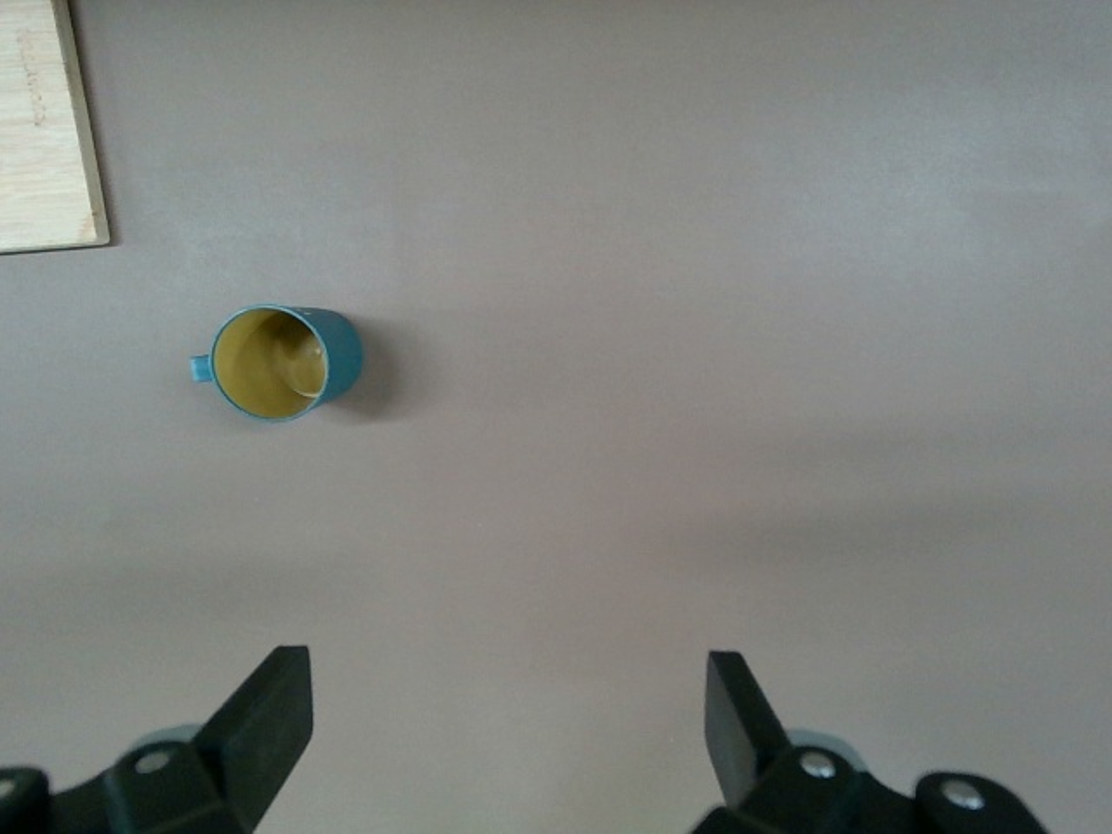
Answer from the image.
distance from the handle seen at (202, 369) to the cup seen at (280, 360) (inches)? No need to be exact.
In the real scene, the handle seen at (202, 369) and the cup seen at (280, 360) are separated by 3 in, point to point.

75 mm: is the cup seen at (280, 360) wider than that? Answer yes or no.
yes

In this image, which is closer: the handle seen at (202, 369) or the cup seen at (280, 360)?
The handle seen at (202, 369) and the cup seen at (280, 360) differ in depth, and the closer of them is the handle.

